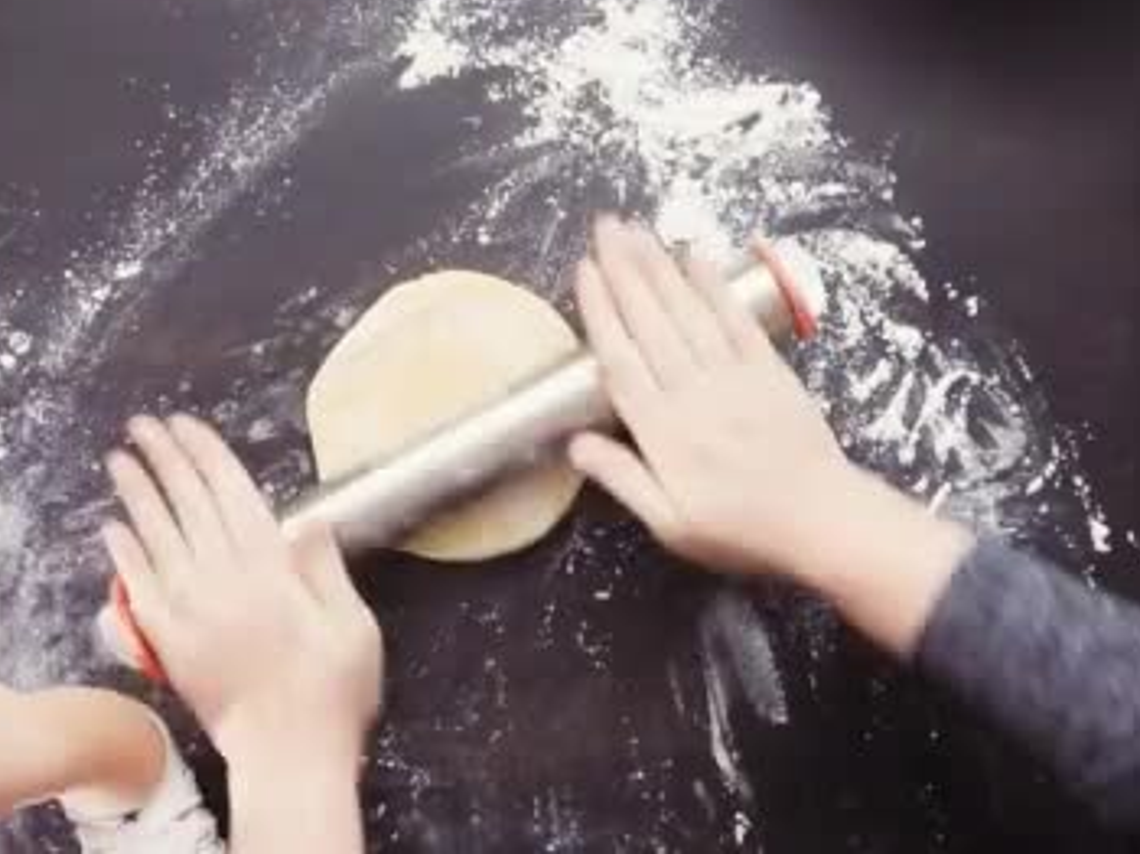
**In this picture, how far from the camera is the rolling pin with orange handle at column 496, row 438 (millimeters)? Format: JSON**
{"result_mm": 1107}

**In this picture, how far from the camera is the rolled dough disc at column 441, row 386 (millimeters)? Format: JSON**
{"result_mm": 1146}

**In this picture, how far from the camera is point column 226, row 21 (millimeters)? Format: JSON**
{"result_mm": 1169}

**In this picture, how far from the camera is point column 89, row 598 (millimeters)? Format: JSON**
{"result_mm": 1157}

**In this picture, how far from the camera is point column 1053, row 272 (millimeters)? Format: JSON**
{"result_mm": 1188}

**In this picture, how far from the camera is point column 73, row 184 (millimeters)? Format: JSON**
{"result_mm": 1160}

